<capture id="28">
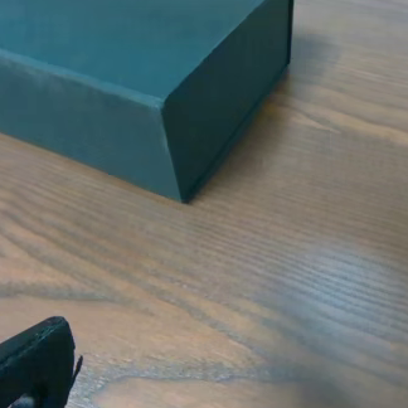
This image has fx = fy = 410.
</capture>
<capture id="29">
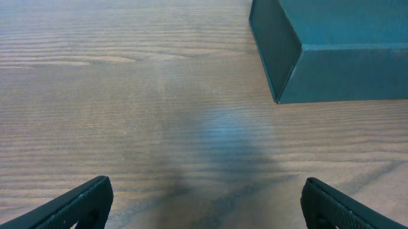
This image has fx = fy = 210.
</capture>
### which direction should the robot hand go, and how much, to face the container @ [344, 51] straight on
Right 12.8 centimetres / up 4.2 centimetres

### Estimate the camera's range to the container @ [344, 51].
18.8 centimetres

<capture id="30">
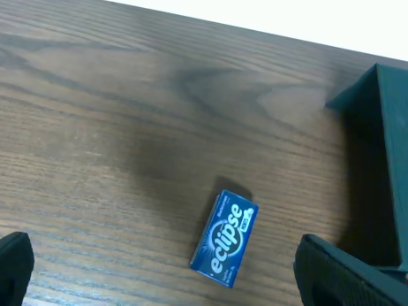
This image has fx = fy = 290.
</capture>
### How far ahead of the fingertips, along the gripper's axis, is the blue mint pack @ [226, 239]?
12.2 centimetres

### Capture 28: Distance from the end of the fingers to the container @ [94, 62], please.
19.8 centimetres

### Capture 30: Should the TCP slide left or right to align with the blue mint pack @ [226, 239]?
Right

